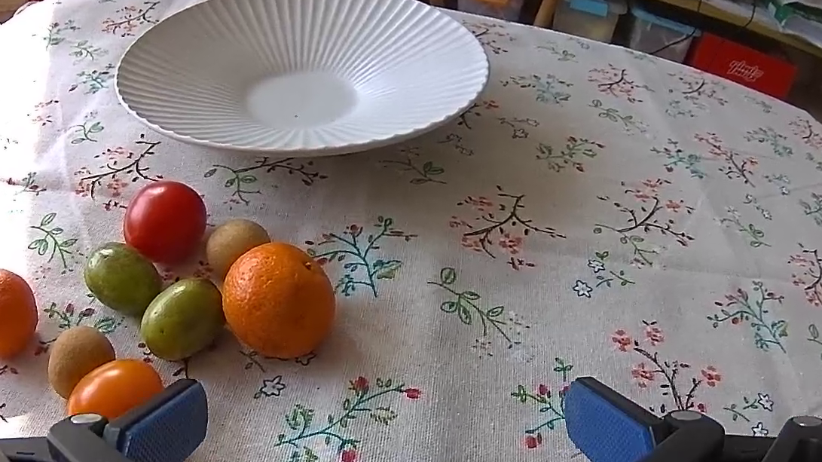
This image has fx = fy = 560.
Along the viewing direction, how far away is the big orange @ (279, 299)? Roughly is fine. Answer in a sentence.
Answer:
The camera sees the big orange @ (279, 299) at a depth of 190 mm.
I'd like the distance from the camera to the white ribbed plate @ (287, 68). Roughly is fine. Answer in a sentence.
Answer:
The camera sees the white ribbed plate @ (287, 68) at a depth of 348 mm.
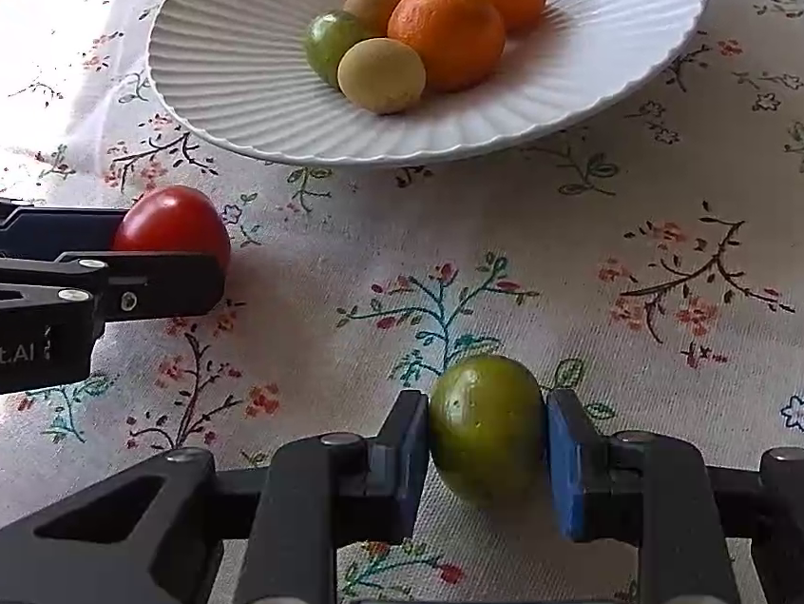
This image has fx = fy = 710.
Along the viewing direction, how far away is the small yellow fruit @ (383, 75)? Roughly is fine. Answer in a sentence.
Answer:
The camera sees the small yellow fruit @ (383, 75) at a depth of 218 mm.
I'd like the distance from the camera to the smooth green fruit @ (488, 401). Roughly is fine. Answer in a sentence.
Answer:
The camera sees the smooth green fruit @ (488, 401) at a depth of 133 mm.
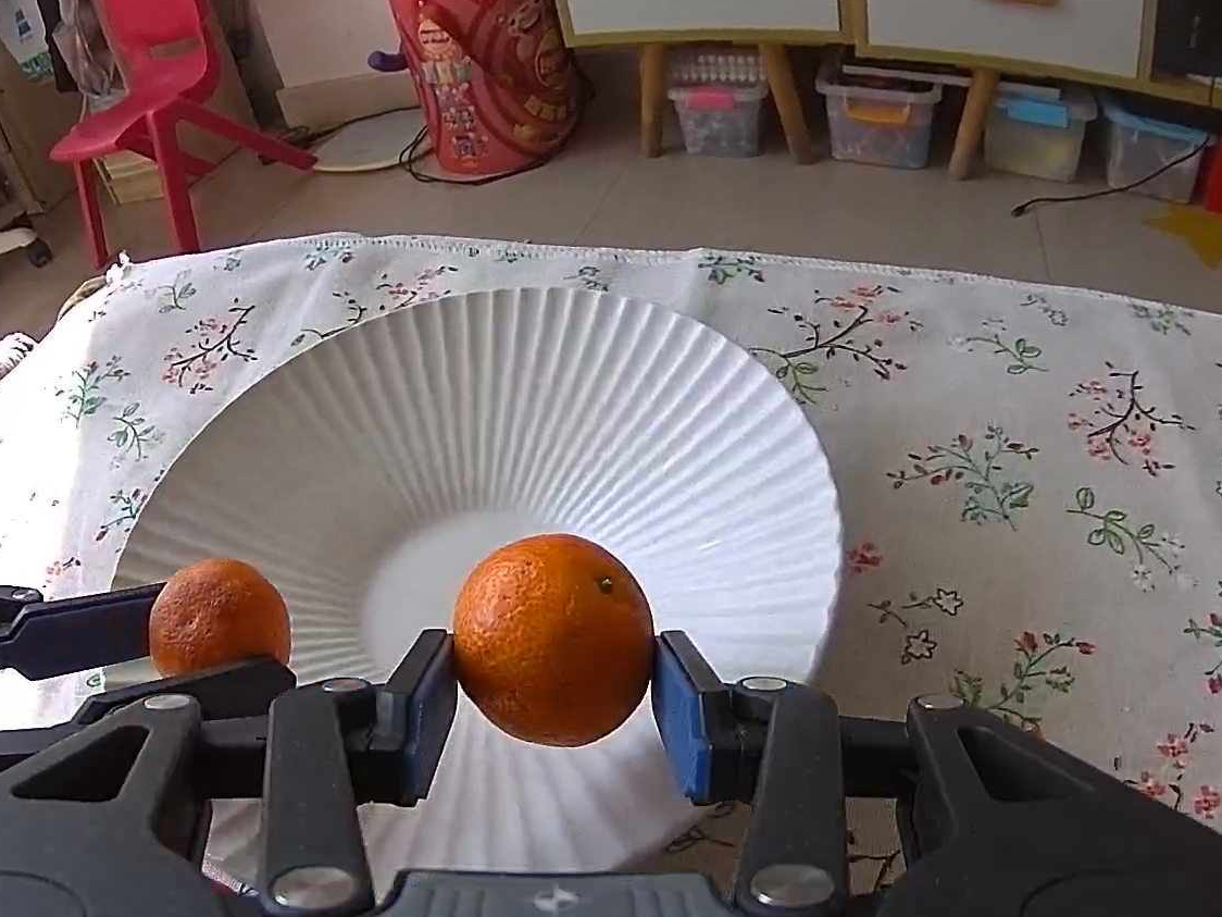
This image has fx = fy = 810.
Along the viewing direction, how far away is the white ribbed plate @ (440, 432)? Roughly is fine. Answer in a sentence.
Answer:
The camera sees the white ribbed plate @ (440, 432) at a depth of 275 mm.
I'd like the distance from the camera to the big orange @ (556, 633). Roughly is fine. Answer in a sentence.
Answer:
The camera sees the big orange @ (556, 633) at a depth of 130 mm.
